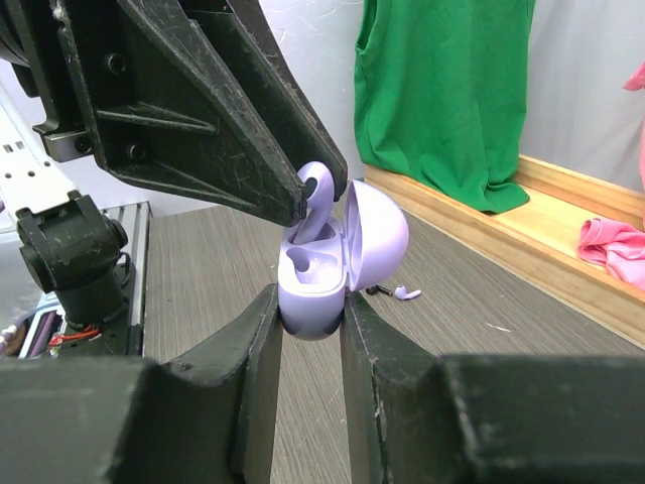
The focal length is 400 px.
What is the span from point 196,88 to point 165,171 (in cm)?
3.8

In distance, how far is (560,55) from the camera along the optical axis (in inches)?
26.19

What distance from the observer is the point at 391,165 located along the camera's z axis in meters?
0.645

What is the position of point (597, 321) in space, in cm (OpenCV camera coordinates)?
(30.1, 8.0, 42.1)

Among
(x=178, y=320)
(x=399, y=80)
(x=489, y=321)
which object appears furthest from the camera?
(x=399, y=80)

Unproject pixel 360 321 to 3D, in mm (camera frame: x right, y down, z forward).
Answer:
(11, 20, 105)

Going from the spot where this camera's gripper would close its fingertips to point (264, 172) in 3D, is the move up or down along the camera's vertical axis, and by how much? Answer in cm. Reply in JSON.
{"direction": "up", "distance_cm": 3.9}

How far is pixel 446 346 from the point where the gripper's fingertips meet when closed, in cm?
30.6

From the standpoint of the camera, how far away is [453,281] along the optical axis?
49.5 cm

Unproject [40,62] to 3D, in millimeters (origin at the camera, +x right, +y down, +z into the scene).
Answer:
(-89, -59, 125)

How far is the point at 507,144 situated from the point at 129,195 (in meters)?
0.671

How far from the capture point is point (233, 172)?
12.4 centimetres

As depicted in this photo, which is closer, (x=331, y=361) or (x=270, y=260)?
(x=331, y=361)

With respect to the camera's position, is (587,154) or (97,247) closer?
(97,247)

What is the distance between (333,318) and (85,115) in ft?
0.355

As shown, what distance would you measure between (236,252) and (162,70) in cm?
46.7

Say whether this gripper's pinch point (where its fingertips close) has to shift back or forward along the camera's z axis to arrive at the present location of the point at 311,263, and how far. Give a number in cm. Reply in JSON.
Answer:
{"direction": "back", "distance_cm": 2.5}

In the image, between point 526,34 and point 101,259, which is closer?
point 101,259

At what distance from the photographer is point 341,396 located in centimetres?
36.6

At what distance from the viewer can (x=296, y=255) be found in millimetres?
127

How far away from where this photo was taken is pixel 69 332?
1.448 ft

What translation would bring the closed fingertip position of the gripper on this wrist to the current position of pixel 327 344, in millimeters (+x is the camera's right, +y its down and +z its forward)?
(13, 86, 272)

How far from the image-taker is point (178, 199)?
2.425 feet

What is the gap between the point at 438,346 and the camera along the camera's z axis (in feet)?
1.344

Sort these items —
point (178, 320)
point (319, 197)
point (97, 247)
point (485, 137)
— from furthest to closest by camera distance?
point (485, 137) → point (178, 320) → point (97, 247) → point (319, 197)

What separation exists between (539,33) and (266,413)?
0.826 meters

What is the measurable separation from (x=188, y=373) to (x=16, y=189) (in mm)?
401
